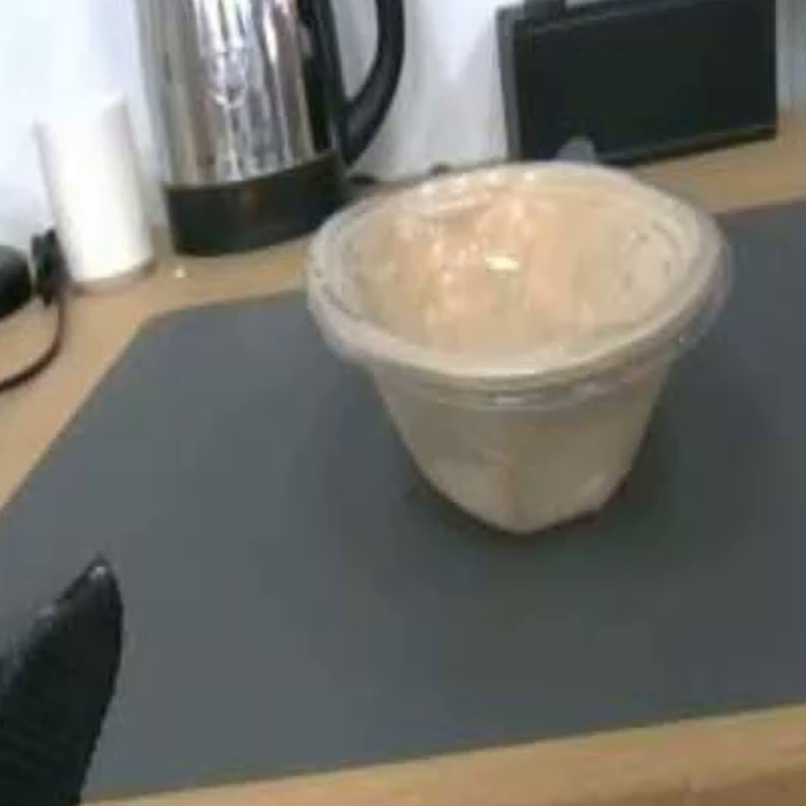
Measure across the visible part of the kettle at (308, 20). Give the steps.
True size ≈ 19.8 cm
Endpoints: (142, 40), (402, 10)
Apparent size = √((402 - 142)² + (40 - 10)²) = 262 px
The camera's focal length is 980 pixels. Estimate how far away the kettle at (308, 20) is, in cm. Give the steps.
Depth = focal length × true size / apparent size = 980 × 19.8 / 262 = 74.1 cm
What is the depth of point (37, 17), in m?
0.835
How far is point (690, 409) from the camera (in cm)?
39.5
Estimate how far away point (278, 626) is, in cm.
31.4
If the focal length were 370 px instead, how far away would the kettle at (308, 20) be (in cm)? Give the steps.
Depth = focal length × true size / apparent size = 370 × 19.8 / 262 = 28.0 cm
